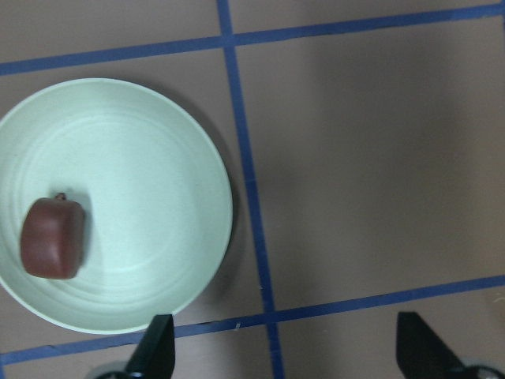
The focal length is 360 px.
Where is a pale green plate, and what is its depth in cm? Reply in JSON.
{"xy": [107, 142], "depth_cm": 30.2}
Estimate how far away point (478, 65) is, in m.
0.317
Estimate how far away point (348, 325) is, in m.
0.326
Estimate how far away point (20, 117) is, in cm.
28.0
